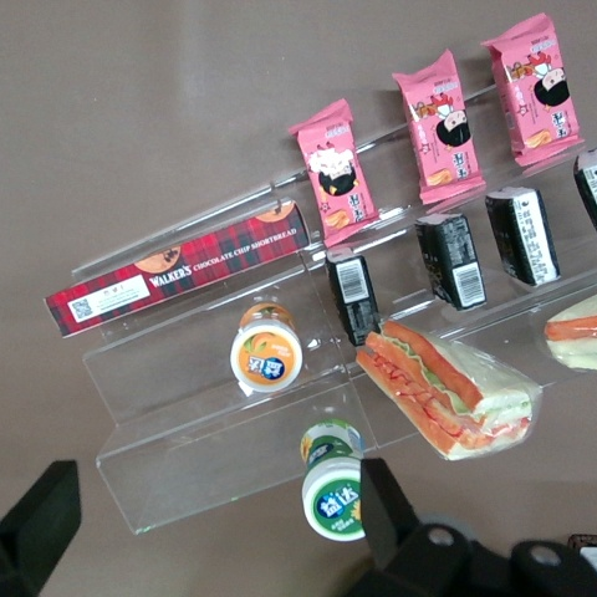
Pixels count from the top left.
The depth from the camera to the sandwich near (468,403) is 281 millimeters.
